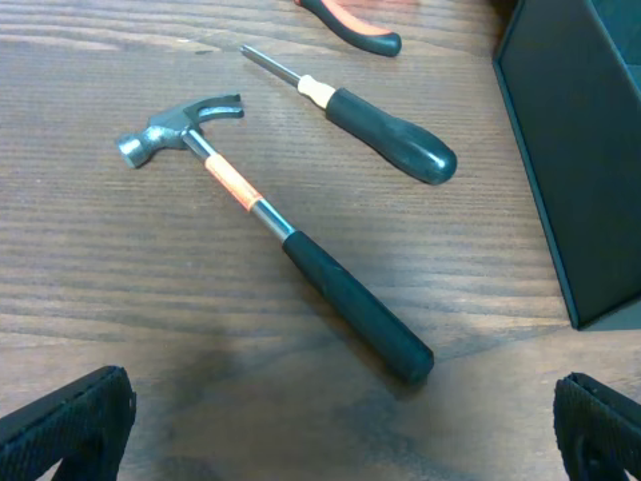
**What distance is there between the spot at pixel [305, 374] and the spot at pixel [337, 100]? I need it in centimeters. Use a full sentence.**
Measured point to point, the spot at pixel [305, 374] and the spot at pixel [337, 100] are 14.2 centimeters apart.

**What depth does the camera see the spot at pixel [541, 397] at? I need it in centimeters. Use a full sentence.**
The spot at pixel [541, 397] appears at a camera distance of 17.2 centimeters.

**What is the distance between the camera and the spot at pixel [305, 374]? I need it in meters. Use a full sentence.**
The spot at pixel [305, 374] has a depth from the camera of 0.176 meters.

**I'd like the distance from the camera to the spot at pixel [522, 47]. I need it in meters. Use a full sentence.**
Along the camera's viewing axis, the spot at pixel [522, 47] is 0.239 meters out.

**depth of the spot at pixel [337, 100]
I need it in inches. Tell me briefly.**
The spot at pixel [337, 100] sits 9.2 inches from the camera.

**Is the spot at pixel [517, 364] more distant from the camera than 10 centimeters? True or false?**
true

